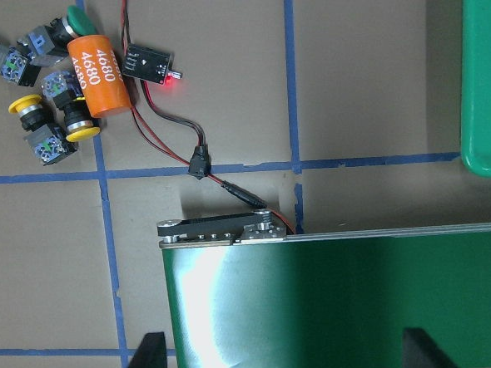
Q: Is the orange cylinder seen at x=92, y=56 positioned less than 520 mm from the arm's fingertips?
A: yes
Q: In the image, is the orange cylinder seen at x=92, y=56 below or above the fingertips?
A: above
